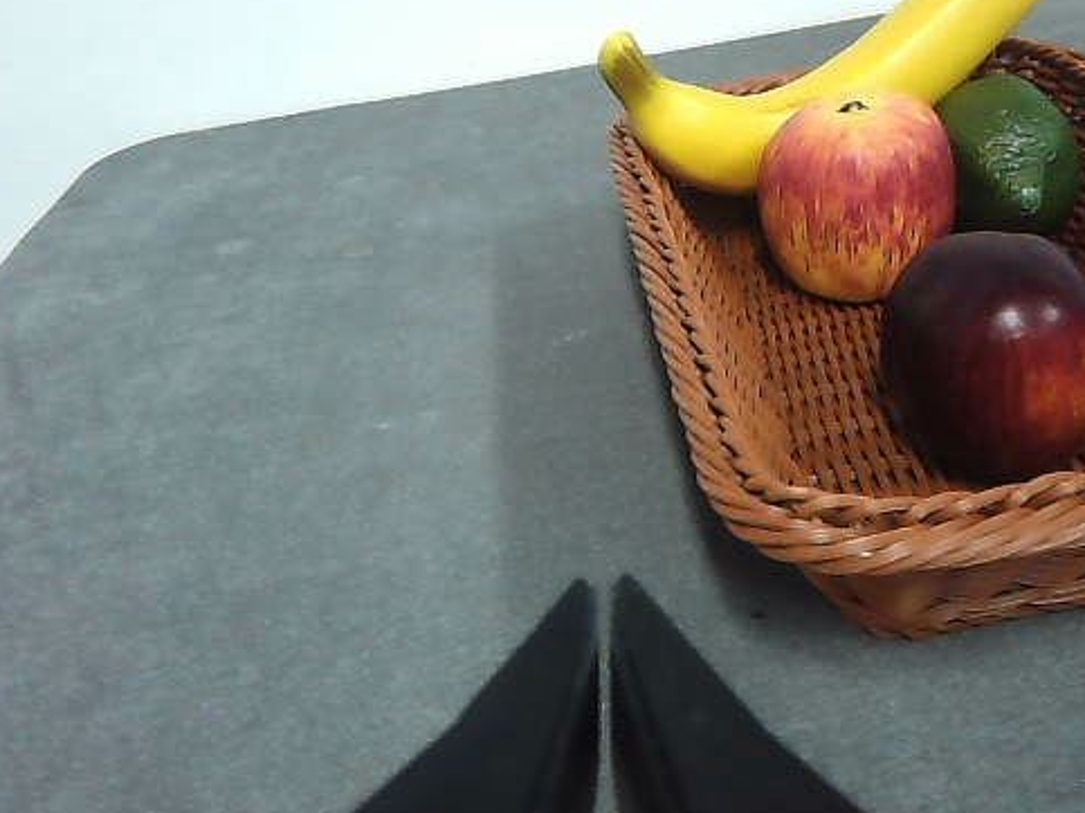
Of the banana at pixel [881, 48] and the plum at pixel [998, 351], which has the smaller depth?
The plum is nearer the lens.
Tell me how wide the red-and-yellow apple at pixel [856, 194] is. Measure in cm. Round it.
Just about 7 centimetres.
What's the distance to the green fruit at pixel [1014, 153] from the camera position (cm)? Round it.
The green fruit at pixel [1014, 153] sits about 37 centimetres away.
